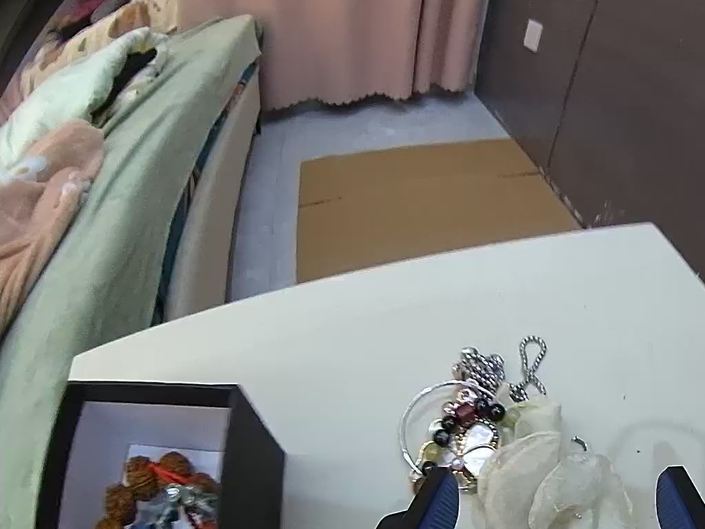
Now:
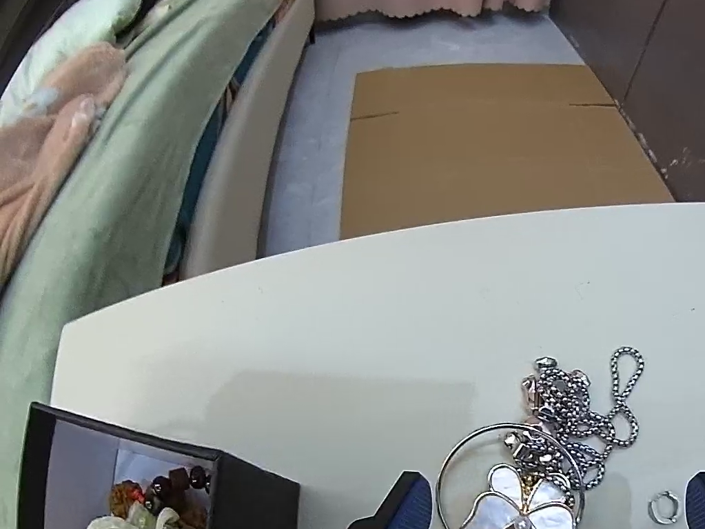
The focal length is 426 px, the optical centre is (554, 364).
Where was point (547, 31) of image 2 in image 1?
[474, 109]
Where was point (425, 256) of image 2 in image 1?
[375, 287]
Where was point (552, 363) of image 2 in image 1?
[473, 351]
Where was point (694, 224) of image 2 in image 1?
[584, 245]
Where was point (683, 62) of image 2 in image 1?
[596, 121]
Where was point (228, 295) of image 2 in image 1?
[224, 325]
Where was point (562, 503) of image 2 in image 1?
[488, 445]
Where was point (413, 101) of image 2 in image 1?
[355, 185]
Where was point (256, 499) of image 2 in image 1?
[255, 439]
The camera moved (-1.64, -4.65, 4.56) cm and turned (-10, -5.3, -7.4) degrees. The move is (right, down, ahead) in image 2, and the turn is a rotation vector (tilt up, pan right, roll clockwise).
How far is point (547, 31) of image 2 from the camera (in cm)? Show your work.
Match in image 1: (474, 109)
Lens distortion: too large to triangulate
Depth by eye: about 110.2 cm
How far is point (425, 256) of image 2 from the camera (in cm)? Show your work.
Match in image 1: (375, 287)
Lens distortion: too large to triangulate
Depth by eye: about 17.1 cm
